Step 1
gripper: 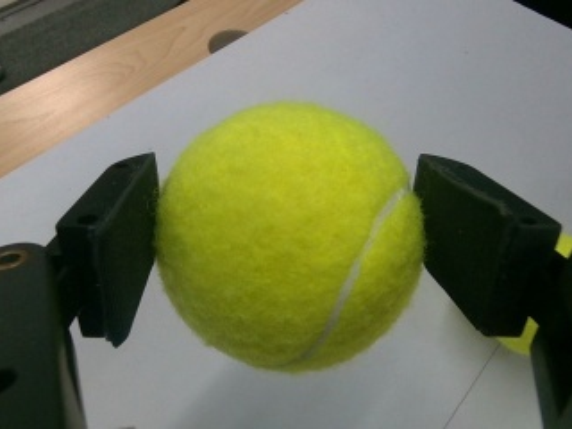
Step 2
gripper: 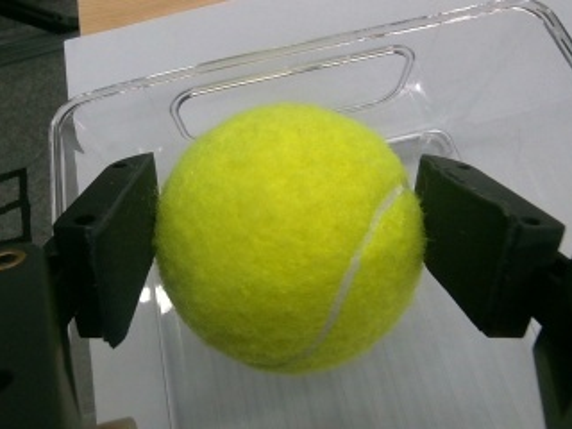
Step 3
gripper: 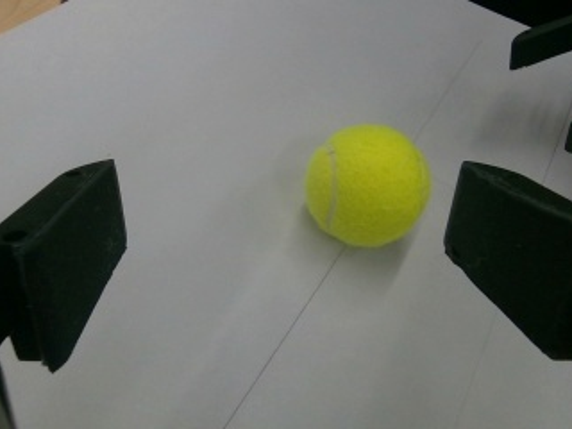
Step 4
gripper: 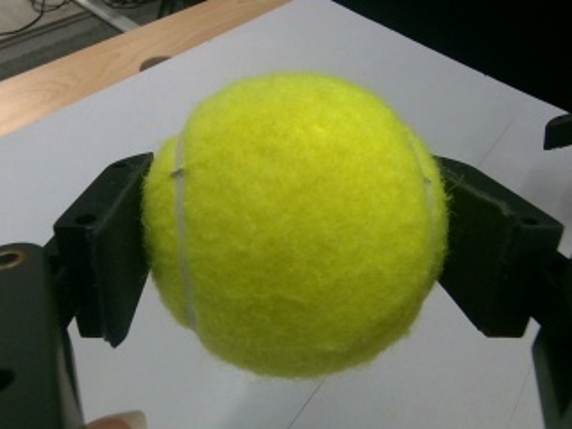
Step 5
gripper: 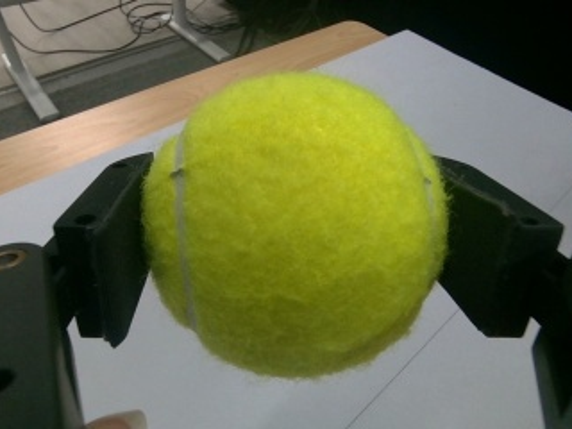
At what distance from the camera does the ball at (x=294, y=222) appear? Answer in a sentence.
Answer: The ball at (x=294, y=222) appears at a camera distance of 56 millimeters.
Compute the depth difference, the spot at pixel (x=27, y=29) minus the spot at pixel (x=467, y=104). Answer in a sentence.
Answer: Along the depth axis, the spot at pixel (x=27, y=29) lies beyond the spot at pixel (x=467, y=104) by 1319 millimeters.
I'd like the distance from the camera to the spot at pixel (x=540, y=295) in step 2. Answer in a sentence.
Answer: The estimated depth of the spot at pixel (x=540, y=295) in step 2 from the camera is 81 millimeters.
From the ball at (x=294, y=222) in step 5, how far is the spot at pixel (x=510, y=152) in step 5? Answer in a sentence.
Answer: The real-world distance between the ball at (x=294, y=222) in step 5 and the spot at pixel (x=510, y=152) in step 5 is approximately 445 millimeters.
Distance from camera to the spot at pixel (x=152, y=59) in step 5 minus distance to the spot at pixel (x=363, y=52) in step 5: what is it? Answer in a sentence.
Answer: Along the optical axis, the spot at pixel (x=152, y=59) in step 5 is offset behind the spot at pixel (x=363, y=52) in step 5 by 1217 millimeters.
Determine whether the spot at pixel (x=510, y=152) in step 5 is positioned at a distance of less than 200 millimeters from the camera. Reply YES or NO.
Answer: NO
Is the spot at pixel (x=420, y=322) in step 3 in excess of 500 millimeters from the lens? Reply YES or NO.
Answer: NO
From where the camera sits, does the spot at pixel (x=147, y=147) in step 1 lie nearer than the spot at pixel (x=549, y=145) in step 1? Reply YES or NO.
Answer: YES
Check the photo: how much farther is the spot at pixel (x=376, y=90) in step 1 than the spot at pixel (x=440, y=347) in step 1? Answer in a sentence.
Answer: From the viewpoint, the spot at pixel (x=376, y=90) in step 1 is farther than the spot at pixel (x=440, y=347) in step 1 by approximately 104 millimeters.
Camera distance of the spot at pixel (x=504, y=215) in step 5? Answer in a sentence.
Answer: The camera is separated from the spot at pixel (x=504, y=215) in step 5 by 79 millimeters.
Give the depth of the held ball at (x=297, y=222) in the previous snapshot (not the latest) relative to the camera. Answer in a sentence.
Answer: The picture puts the held ball at (x=297, y=222) in the previous snapshot (not the latest) at a depth of 56 millimeters.
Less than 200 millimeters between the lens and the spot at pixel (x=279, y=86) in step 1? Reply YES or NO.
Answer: NO
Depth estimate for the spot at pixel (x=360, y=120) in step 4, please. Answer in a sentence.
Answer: The spot at pixel (x=360, y=120) in step 4 is at a depth of 62 millimeters.
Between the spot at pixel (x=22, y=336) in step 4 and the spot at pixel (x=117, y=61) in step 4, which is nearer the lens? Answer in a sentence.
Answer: Of the spot at pixel (x=117, y=61) in step 4 and the spot at pixel (x=22, y=336) in step 4, the one in front from the camera's view is the spot at pixel (x=22, y=336) in step 4.
